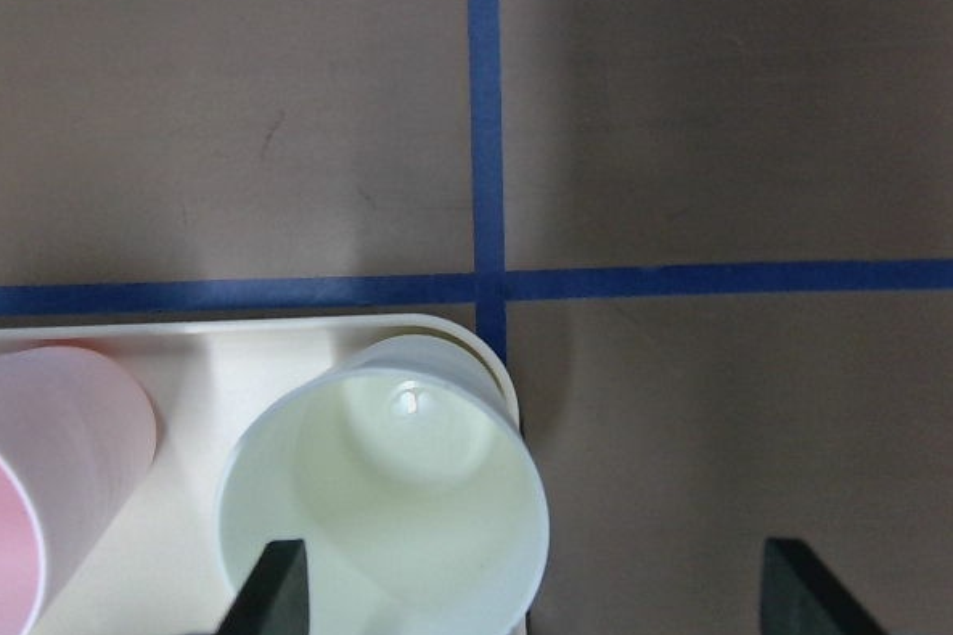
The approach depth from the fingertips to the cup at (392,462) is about 9.2 cm.
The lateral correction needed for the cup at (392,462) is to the left.
